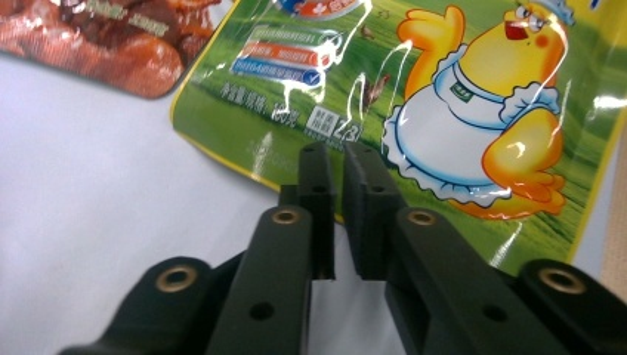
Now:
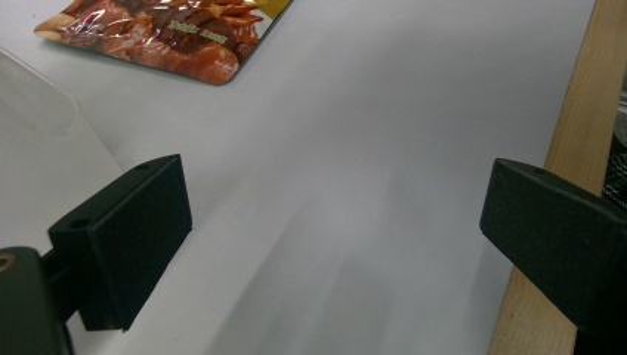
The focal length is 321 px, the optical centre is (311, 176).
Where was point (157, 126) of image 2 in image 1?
[55, 163]
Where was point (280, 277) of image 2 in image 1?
out of view
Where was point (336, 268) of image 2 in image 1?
out of view
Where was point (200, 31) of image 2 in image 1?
[129, 16]
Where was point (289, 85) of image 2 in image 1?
hidden
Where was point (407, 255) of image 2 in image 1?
out of view
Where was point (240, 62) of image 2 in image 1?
[184, 65]
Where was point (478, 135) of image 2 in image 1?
hidden
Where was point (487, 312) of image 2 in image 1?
out of view
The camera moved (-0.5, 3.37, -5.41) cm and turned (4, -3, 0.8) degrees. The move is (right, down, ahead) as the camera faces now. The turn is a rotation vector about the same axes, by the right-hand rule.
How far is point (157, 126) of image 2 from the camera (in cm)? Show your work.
Match in image 1: (55, 163)
Lens distortion: small
Without the rotation = (55, 163) rotated by (-4, 3, -0.8) degrees = (81, 189)
Parallax in x = 81 − 157 = -76 px
Pixels from centre = 81 − 311 = -230 px
Depth = (focal length × move right − pixels from centre × move ahead) / parallax = (321 × (-0.5) − (-230) × (-5.41)) / (-76) = (-160.5 − 1244.3) / (-76) = -1404.8 / (-76) = 18.5 cm
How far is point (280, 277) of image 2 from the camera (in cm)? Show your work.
Match in image 1: out of view, so can't triangulate
Estimated depth ≈ 13.3 cm
